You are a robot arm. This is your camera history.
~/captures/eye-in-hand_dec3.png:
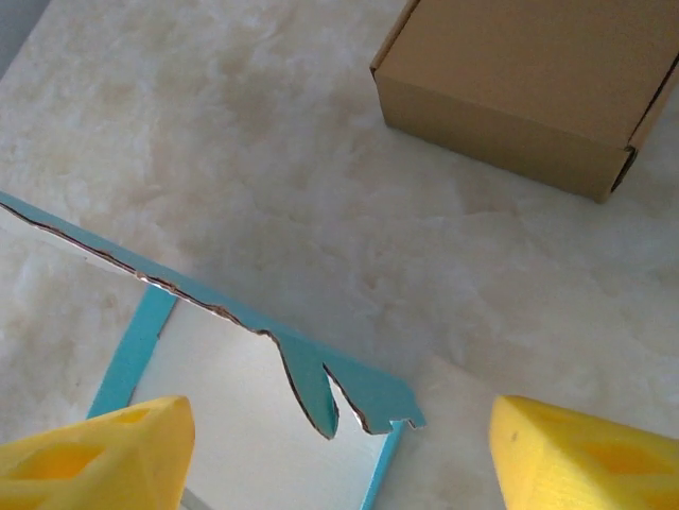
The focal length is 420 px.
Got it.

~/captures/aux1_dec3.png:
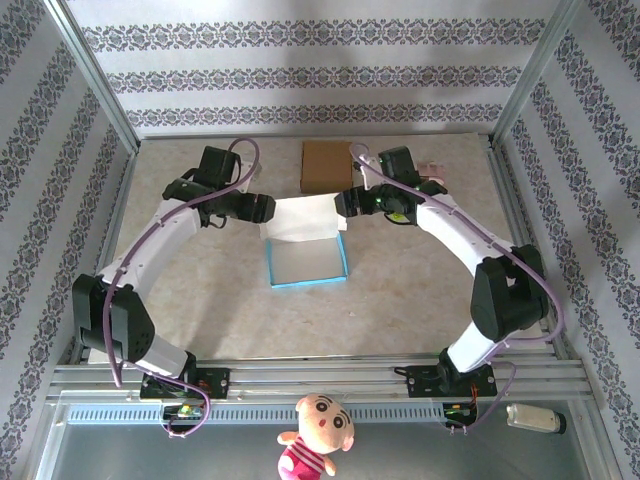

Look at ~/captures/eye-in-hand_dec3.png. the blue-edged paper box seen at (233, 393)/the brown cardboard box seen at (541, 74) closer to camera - the brown cardboard box
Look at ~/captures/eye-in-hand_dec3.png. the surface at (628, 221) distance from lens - 228 millimeters
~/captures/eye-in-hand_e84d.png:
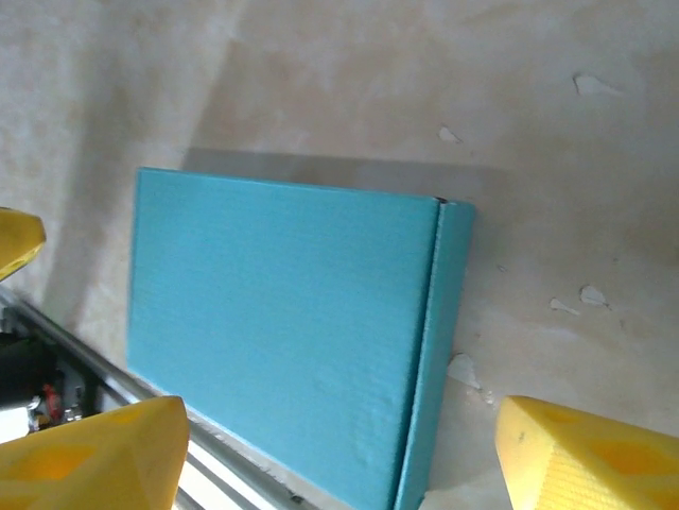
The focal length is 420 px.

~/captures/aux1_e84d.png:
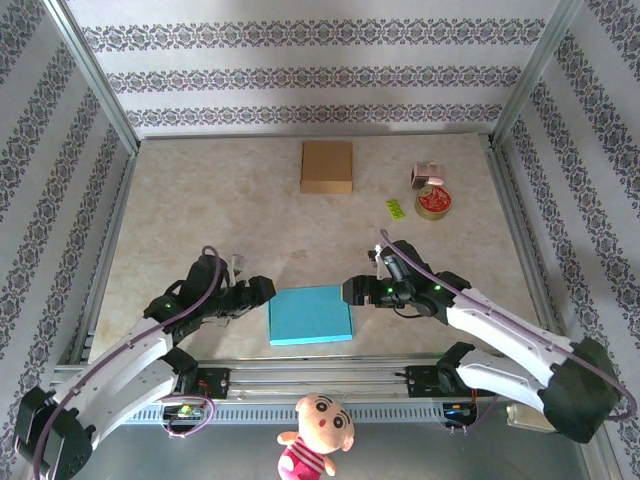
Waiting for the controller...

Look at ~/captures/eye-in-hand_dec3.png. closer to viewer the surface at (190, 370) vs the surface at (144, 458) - the surface at (144, 458)
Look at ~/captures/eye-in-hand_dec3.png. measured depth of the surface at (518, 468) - 81 millimeters
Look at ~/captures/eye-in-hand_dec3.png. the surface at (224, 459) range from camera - 273 millimeters
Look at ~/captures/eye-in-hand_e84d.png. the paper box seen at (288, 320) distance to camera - 185 millimeters
